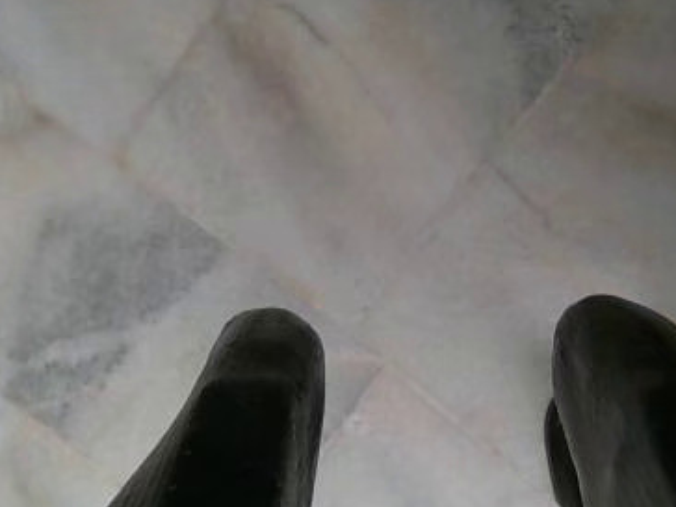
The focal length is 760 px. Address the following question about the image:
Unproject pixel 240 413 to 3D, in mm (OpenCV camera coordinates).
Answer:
(-10, 16, 74)

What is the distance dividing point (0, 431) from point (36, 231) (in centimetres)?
20.0

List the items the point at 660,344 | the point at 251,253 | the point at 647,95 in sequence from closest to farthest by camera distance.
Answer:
the point at 660,344
the point at 647,95
the point at 251,253

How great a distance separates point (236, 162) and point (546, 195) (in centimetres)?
27.8

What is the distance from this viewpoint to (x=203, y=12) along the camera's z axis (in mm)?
707

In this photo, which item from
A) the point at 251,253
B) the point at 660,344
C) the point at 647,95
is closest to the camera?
the point at 660,344

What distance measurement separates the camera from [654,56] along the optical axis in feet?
2.05

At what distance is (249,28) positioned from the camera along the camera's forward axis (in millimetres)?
698

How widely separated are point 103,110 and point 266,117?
0.16 meters

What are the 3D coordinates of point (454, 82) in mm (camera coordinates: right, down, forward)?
(102, -148, 657)

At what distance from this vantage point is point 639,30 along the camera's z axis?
626 mm

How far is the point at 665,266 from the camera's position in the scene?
0.61m

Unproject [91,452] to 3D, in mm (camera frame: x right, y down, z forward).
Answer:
(-234, 191, 723)

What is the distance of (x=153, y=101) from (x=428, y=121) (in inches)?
10.06

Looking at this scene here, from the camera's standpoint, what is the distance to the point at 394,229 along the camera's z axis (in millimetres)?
664

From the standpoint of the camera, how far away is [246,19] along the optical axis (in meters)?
0.70

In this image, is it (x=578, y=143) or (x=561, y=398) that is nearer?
(x=561, y=398)

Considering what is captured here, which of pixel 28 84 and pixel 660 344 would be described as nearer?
pixel 660 344

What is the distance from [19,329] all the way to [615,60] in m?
0.60

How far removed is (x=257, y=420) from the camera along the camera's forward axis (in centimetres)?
7.3

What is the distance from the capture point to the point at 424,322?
65.6 cm

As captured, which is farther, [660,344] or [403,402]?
[403,402]

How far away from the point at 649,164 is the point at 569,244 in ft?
0.31
